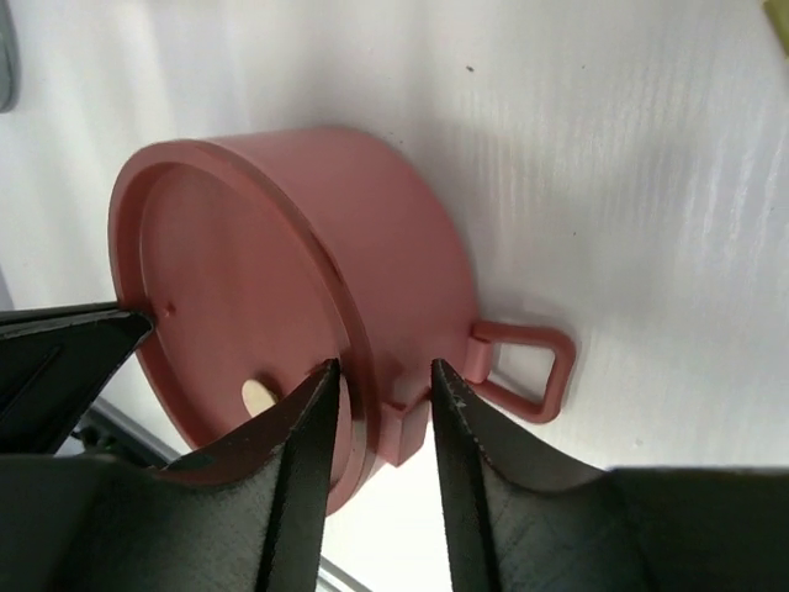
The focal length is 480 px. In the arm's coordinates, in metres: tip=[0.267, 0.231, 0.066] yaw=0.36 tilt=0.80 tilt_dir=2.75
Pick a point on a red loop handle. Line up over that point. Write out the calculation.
Red loop handle: at (486, 332)
Spot straight below the gripper: (382, 365)
Error right in the image: about 0.013 m
Error up in the image: about -0.003 m
Image right, in the arm's axes = (cos(yaw), sin(yaw)) = (cos(0.36), sin(0.36)) = (0.936, 0.352)
Image up, in the arm's axes = (-sin(yaw), cos(yaw)) = (-0.352, 0.936)
Move = error right * image right + error up * image up = 0.013 * (0.936, 0.352) + (-0.003) * (-0.352, 0.936) = (0.013, 0.002) m
Target = tip + move = (0.267, 0.231) + (0.013, 0.002) = (0.280, 0.233) m
Distance to move = sqrt(0.013^2 + 0.002^2) = 0.013 m
Already lined up (within 0.02 m)? 0.013 < 0.02, so yes
